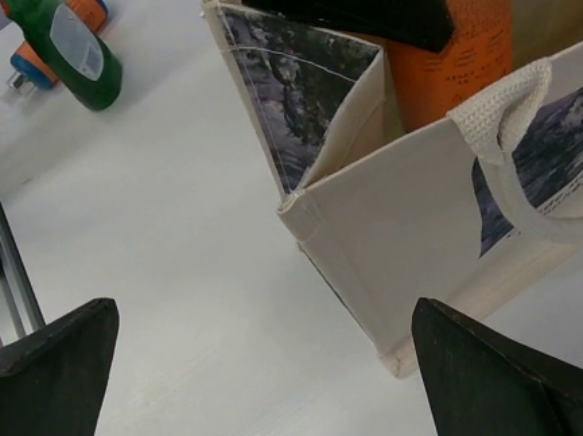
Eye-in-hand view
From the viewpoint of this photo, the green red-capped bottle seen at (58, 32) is 558 millimeters away.
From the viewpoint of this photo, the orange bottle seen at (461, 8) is 223 millimeters away.
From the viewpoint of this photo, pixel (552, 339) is 424 millimeters away.
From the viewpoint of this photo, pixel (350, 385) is 448 millimeters away.
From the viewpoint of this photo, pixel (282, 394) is 458 millimeters away.
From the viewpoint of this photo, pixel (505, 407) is 93 millimeters away.
